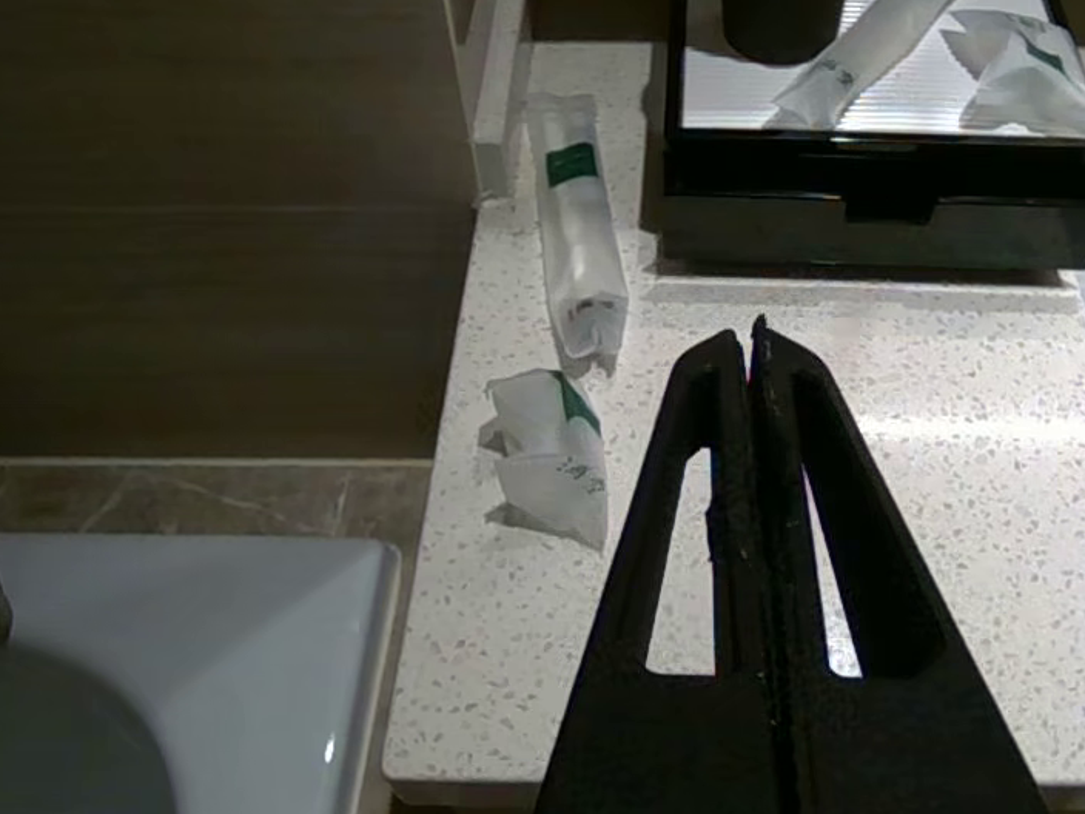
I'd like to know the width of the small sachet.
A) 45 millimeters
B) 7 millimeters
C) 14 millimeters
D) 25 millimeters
A) 45 millimeters
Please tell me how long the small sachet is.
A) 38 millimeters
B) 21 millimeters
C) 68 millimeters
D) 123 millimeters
C) 68 millimeters
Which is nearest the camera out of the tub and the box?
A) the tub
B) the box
B) the box
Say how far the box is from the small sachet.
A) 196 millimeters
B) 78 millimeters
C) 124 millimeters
A) 196 millimeters
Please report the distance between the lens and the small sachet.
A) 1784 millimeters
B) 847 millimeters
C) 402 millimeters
C) 402 millimeters
